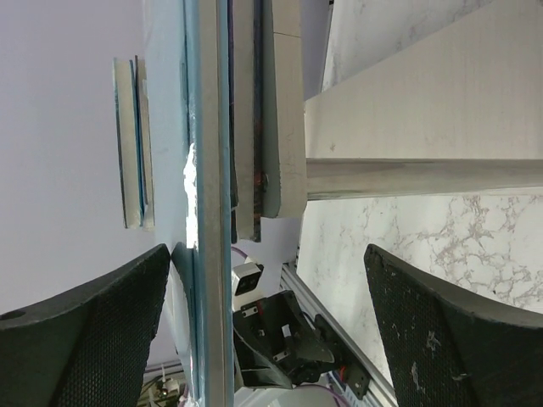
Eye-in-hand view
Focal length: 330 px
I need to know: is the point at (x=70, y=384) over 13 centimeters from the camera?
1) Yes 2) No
2
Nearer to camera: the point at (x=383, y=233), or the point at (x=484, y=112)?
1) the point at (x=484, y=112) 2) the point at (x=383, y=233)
1
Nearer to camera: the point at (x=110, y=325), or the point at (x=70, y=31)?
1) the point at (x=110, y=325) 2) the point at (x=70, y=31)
1
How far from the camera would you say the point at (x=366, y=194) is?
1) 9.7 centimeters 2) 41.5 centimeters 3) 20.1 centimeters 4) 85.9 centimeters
3
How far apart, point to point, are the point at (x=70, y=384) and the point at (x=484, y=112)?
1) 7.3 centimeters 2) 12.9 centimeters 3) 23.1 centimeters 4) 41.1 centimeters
4
